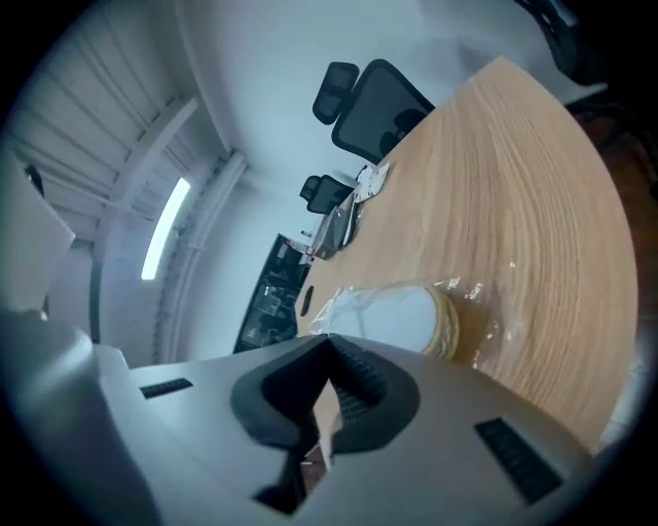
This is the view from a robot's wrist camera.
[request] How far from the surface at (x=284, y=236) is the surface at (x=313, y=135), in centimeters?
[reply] About 202.9 centimeters apart.
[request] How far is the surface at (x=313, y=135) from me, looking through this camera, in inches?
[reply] Depth: 55.0 inches.
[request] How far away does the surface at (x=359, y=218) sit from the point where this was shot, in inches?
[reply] About 20.9 inches.
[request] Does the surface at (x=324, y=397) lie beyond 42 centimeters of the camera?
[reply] no
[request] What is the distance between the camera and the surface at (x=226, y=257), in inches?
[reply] Approximately 108.3 inches.
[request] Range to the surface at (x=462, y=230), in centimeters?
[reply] Roughly 14.4 centimeters from the viewpoint.
